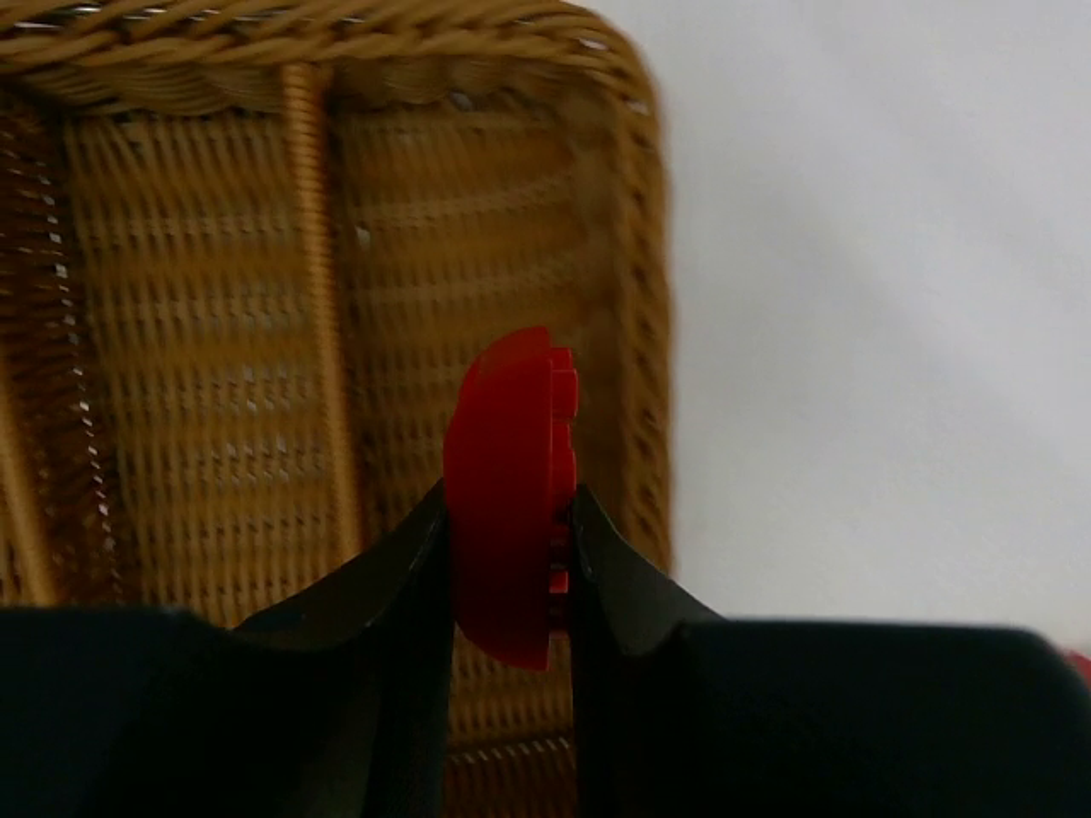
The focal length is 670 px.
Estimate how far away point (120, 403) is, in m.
0.231
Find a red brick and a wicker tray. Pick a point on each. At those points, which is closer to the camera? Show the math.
Red brick: pixel (512, 409), depth: about 11.8 cm
Wicker tray: pixel (640, 309), depth: about 20.3 cm
Depths: 11.8 < 20.3
Closer to the camera: red brick
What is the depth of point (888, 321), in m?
0.283
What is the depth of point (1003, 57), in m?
0.268
